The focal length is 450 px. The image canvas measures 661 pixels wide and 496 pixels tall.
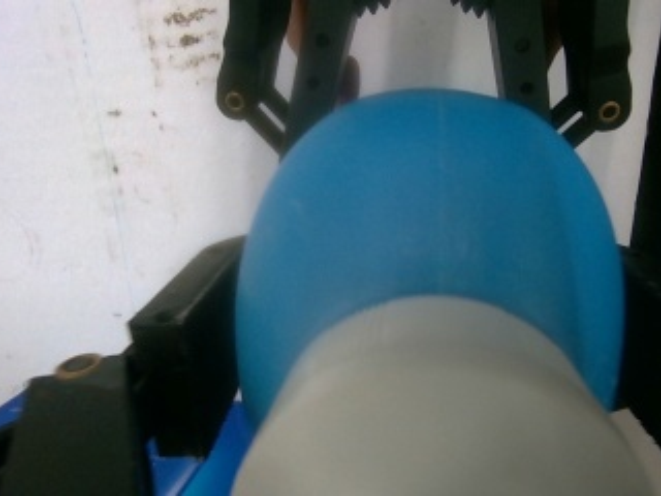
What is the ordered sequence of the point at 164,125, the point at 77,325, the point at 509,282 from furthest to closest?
the point at 77,325 → the point at 164,125 → the point at 509,282

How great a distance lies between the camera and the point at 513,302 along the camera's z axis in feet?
0.223

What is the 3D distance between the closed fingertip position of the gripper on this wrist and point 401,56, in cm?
15.9

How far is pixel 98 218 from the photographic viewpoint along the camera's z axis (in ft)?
0.937

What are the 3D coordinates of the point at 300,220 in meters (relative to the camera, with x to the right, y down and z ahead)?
(-0.005, -0.005, 0.076)

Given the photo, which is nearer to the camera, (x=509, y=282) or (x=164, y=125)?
(x=509, y=282)

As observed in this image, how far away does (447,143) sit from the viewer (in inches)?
2.88

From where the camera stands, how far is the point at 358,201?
7.3cm

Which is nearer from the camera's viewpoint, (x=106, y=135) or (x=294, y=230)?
(x=294, y=230)

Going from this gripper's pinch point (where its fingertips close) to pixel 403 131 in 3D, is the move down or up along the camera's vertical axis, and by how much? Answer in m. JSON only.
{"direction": "up", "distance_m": 0.027}

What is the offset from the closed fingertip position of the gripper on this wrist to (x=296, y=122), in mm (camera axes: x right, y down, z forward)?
(-29, -40, 6)

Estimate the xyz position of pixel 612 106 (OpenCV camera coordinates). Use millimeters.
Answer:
(69, -35, 103)

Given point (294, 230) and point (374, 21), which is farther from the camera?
point (374, 21)

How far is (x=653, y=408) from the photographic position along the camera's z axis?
74 mm

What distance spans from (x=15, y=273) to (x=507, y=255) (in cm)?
33.2

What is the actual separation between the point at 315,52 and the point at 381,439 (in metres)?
0.092

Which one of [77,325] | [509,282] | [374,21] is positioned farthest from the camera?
[77,325]

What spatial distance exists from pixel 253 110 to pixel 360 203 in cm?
6.1

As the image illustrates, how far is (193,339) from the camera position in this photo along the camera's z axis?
7.7 centimetres

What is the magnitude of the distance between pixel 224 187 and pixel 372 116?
0.199 metres

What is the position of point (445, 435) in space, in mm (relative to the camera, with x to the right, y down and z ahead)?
(12, 20, 46)

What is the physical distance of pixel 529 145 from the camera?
0.245 ft

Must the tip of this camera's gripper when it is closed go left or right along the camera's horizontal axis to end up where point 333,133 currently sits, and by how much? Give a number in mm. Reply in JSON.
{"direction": "left", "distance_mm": 20}

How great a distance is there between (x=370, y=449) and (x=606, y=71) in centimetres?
9.9

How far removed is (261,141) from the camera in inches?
9.99

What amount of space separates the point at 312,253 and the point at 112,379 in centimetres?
3.5

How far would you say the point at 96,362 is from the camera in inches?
2.89
